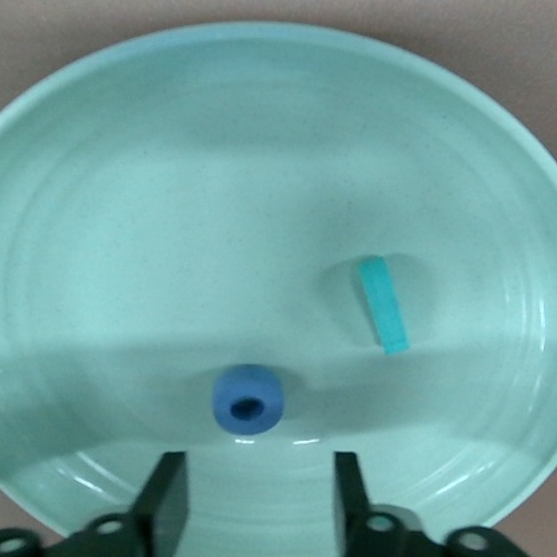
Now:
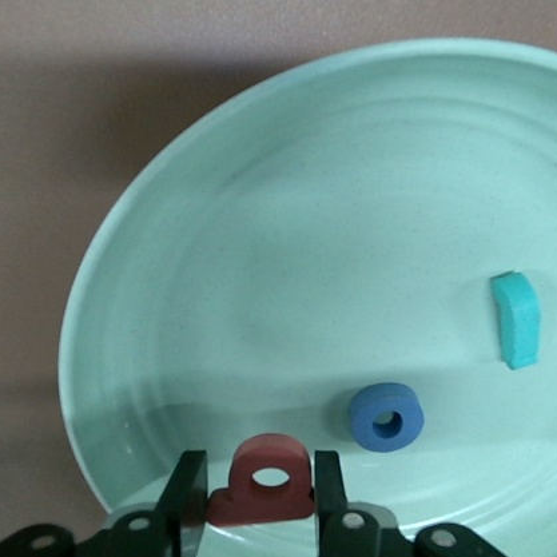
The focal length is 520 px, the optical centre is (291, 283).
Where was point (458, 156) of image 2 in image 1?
[303, 139]
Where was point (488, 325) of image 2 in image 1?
[362, 309]
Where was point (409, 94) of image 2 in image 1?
[230, 76]
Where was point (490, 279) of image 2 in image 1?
[353, 264]
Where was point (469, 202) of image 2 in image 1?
[322, 185]
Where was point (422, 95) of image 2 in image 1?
[245, 77]
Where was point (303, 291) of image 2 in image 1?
[167, 276]
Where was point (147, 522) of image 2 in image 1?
on the gripper
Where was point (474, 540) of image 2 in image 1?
on the gripper
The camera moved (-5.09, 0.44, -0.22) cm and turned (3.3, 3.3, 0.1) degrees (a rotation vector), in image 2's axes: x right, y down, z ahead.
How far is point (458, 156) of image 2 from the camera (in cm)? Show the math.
In image 1: (303, 139)
Lens distortion: small
Without the rotation = (303, 139) rotated by (-3.3, -3.3, -0.1) degrees = (273, 171)
Parallax in x = 273 − 458 = -185 px
Pixels from centre = 273 − 291 = -18 px
Depth = (focal length × move right − pixels from centre × move ahead) ÷ parallax = (520 × (-5.09) − (-18) × (-0.22)) ÷ (-185) = (-2646.8 − 3.96) ÷ (-185) = -2650.76 ÷ (-185) = 14.3 cm
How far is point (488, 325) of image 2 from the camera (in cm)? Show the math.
In image 1: (362, 309)
Lens distortion: small
Without the rotation = (362, 309) rotated by (-3.3, -3.3, -0.1) degrees = (332, 339)
Parallax in x = 332 − 488 = -156 px
Pixels from centre = 332 − 291 = 41 px
Depth = (focal length × move right − pixels from centre × move ahead) ÷ parallax = (520 × (-5.09) − 41 × (-0.22)) ÷ (-156) = (-2646.8 − (-9.02)) ÷ (-156) = -2637.78 ÷ (-156) = 16.9 cm
